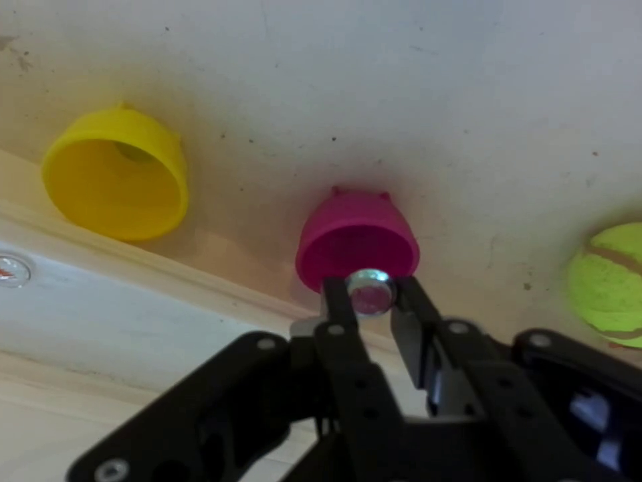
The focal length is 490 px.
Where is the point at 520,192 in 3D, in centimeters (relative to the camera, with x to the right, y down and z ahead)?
(10.0, -2.4, 25.6)

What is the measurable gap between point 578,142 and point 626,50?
4.4cm

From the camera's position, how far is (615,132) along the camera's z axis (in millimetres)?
232

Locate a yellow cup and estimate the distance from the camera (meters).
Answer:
[115,176], 0.218 meters

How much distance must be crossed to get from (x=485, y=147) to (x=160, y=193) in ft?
0.50

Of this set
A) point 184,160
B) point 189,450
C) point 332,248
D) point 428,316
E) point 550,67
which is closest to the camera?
point 189,450

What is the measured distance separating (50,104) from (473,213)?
0.691 ft

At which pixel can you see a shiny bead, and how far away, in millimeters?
(371, 293), 173 millimeters

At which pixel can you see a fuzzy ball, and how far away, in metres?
[635, 284], 0.237 metres

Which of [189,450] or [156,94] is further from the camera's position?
[156,94]

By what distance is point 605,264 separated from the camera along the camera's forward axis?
248mm

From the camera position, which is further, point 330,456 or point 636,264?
point 636,264

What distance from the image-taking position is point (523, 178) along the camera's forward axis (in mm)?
249

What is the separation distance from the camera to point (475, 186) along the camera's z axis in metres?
0.25

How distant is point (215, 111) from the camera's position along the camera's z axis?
21.3 cm

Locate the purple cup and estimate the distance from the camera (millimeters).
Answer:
[357, 237], 261 millimeters

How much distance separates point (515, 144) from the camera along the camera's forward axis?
23.4cm

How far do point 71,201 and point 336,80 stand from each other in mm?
125

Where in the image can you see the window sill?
[86, 322]

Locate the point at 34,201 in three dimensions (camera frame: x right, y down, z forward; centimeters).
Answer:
(-13.2, -1.8, 21.6)

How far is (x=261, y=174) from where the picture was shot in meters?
0.24

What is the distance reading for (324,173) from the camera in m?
0.24
